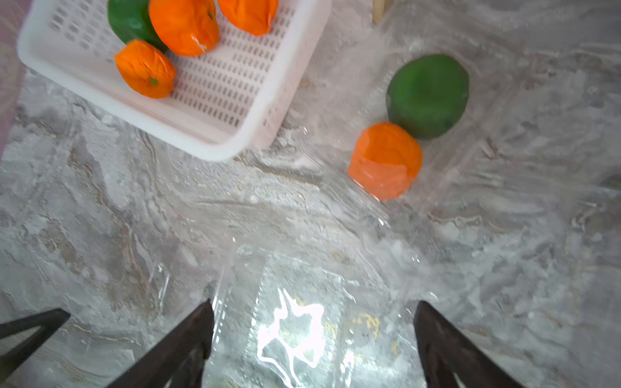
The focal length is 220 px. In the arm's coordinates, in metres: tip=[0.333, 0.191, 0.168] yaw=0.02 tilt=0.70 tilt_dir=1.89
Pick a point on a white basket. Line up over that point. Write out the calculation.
White basket: at (215, 147)
Going straight down, the gripper lands at: (344, 267)
Gap right in the image ≈ -0.091 m
Gap up in the image ≈ 0.097 m
Image right, in the arm's axes = (cos(yaw), sin(yaw)) = (cos(0.02), sin(0.02)) = (1.000, 0.020)
Image up, in the arm's axes = (-sin(yaw), cos(yaw)) = (-0.020, 1.000)
Move = gap right * image right + gap up * image up = -0.091 * (1.000, 0.020) + 0.097 * (-0.020, 1.000) = (-0.093, 0.095) m
Goal = tip + move = (0.333, 0.191) + (-0.093, 0.095) = (0.240, 0.286) m
Distance to move = sqrt((-0.093)^2 + 0.095^2) = 0.133 m
Lined up before the move (within 0.02 m)? 0.133 >= 0.02, so no
